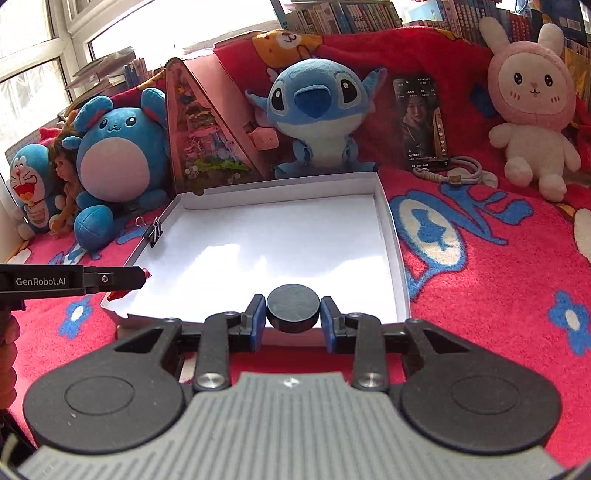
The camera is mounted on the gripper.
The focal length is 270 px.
(1) How much greater is the camera distance to the spot at (x=248, y=100) than to the spot at (x=516, y=267)?
Solution: It's 0.223 metres farther away.
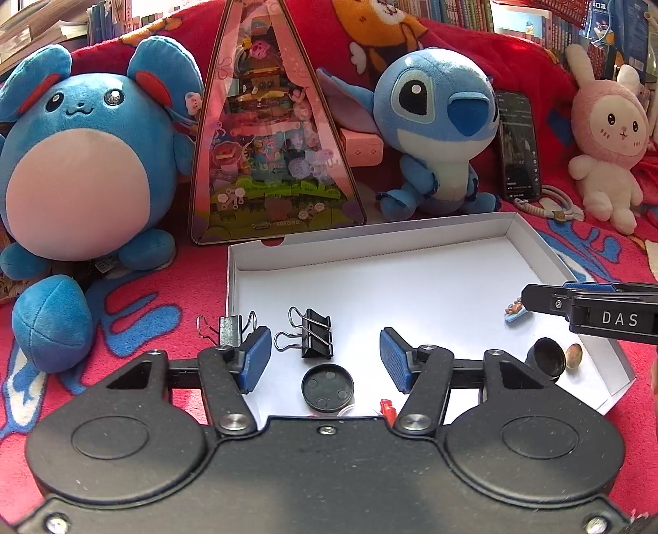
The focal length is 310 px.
(2) How much greater is the camera distance to the spot at (x=308, y=206) than to the spot at (x=80, y=292)?
Solution: It's 0.106 metres farther away.
